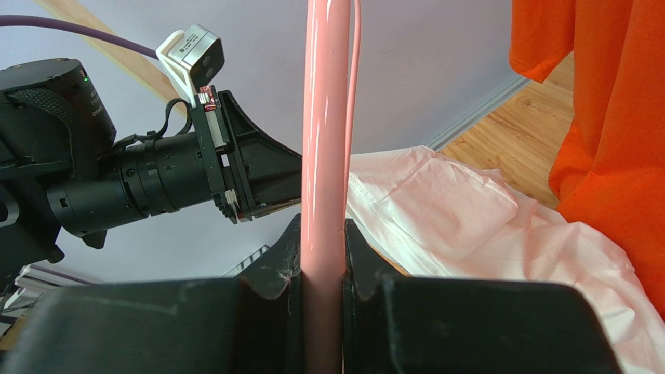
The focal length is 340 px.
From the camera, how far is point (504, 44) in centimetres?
61.5

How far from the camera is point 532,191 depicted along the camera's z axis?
0.493 metres

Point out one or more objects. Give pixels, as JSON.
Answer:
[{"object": "thin pink plastic hanger", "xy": [323, 117]}]

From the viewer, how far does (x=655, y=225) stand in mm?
338

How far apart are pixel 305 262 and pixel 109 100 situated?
1.767ft

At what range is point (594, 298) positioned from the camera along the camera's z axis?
1.046ft

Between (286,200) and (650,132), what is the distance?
324mm

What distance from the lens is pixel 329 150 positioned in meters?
0.089

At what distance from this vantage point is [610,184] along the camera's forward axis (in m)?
0.373

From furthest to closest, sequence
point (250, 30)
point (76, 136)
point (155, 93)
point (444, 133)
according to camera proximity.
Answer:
point (444, 133) → point (250, 30) → point (155, 93) → point (76, 136)

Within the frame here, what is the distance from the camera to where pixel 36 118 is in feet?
0.635

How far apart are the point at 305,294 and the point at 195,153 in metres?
0.196

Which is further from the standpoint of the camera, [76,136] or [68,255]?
[68,255]

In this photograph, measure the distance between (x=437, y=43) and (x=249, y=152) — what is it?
1.502 feet

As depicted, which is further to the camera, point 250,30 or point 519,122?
point 519,122

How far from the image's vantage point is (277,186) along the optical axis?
0.888 ft

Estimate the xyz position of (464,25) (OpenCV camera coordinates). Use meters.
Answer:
(0.235, -0.276, 0.573)

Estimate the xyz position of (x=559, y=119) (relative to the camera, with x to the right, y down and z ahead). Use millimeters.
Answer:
(368, -106, 527)
